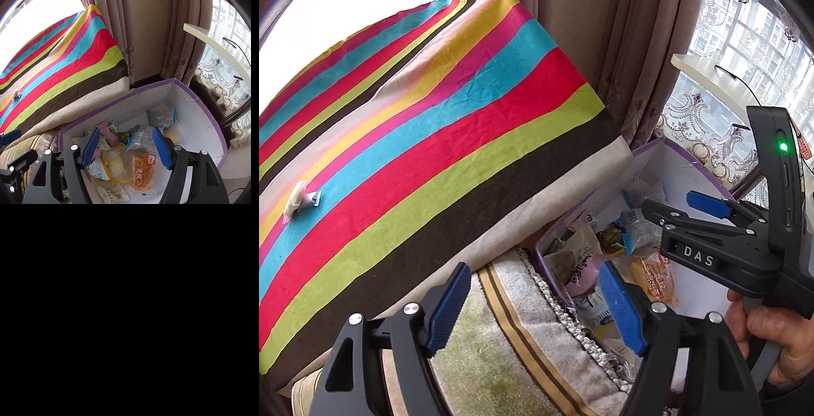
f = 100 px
Input: If I'm looking through this camera, how far away is the striped cloth at (62, 63)?
Output: 25.1 cm.
Input: Please report how much more distance separates the camera from point (130, 53) than from point (56, 136).
Output: 41.3 cm.
Input: Depth ordering question: the orange bread pack at (141, 172) in front of point (116, 151) relative to the camera?
Output: Yes.
Input: How far does the camera sit from point (122, 171)?
Output: 17.7 cm.
Input: Depth reading at point (196, 140)?
Output: 20.9 cm.
Input: What's the camera depth reading for point (152, 80)?
Output: 91.6 cm.
Input: Is point (59, 142) more than 8.3 cm from where the picture was taken?
Output: Yes.
